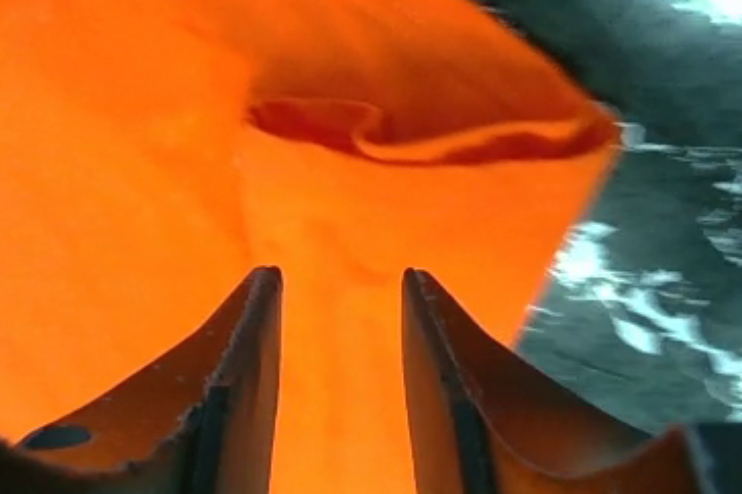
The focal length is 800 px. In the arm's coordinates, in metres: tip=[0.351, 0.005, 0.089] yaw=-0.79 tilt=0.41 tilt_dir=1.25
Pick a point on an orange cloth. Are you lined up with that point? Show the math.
Orange cloth: pixel (39, 66)
Going straight down, the gripper lands at: (400, 110)
Error right in the picture ~ -0.106 m
Error up in the picture ~ 0.008 m
Picture right, in the arm's axes = (cos(yaw), sin(yaw)) = (cos(-0.79), sin(-0.79)) = (0.704, -0.710)
Picture up, in the arm's axes = (-sin(yaw), cos(yaw)) = (0.710, 0.704)
Move = error right * picture right + error up * picture up = -0.106 * (0.704, -0.710) + 0.008 * (0.710, 0.704) = (-0.069, 0.081) m
Target = tip + move = (0.351, 0.005) + (-0.069, 0.081) = (0.282, 0.086) m
Length of the move = sqrt((-0.069)**2 + 0.081**2) = 0.106 m
Lined up (within 0.02 m)? 0.106 >= 0.02, so no
